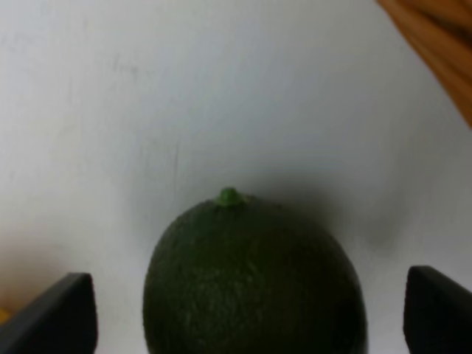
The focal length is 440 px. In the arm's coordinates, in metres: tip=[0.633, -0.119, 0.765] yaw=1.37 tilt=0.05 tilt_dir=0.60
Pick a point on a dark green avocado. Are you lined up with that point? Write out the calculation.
Dark green avocado: pixel (254, 283)
Going straight down, the gripper lands at: (245, 236)
Offset right in the picture ~ 0.000 m
Offset up in the picture ~ 0.017 m, after correcting for the viewing angle (in raw pixels, the point is below the landing spot)
Picture right, in the arm's axes = (cos(yaw), sin(yaw)) = (cos(1.37), sin(1.37)) = (0.199, 0.980)
Picture up, in the arm's axes = (-sin(yaw), cos(yaw)) = (-0.980, 0.199)
Move = offset right * picture right + offset up * picture up = 0.000 * (0.199, 0.980) + 0.017 * (-0.980, 0.199) = (-0.017, 0.003) m
Target = tip + move = (0.633, -0.119) + (-0.017, 0.003) = (0.616, -0.116) m
Length of the move = sqrt((-0.017)**2 + 0.003**2) = 0.017 m
Lined up (within 0.02 m)? 0.017 < 0.02, so yes
